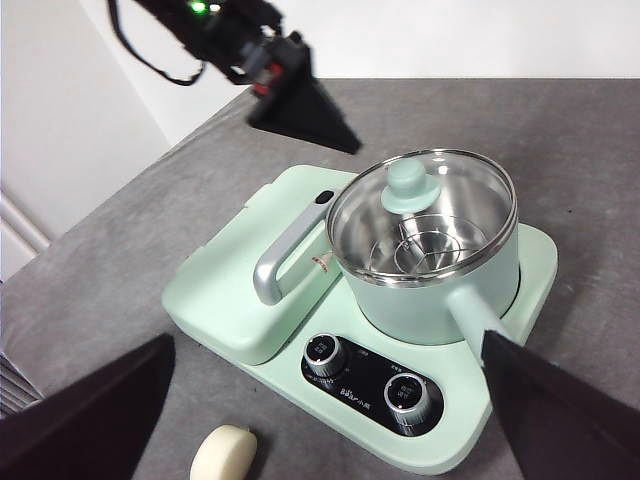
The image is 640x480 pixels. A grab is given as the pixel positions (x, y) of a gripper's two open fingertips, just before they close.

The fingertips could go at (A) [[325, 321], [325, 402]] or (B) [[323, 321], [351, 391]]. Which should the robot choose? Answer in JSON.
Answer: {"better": "B", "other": "blocked"}

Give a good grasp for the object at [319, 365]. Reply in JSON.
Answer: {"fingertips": [[324, 327], [325, 394]]}

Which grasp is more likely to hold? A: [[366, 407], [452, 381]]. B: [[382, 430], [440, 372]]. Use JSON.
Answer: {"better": "A", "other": "blocked"}

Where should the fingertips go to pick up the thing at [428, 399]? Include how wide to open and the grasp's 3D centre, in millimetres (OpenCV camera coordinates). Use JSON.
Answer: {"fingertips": [[376, 402], [445, 399]], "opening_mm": 54, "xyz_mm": [64, 126, 352]}

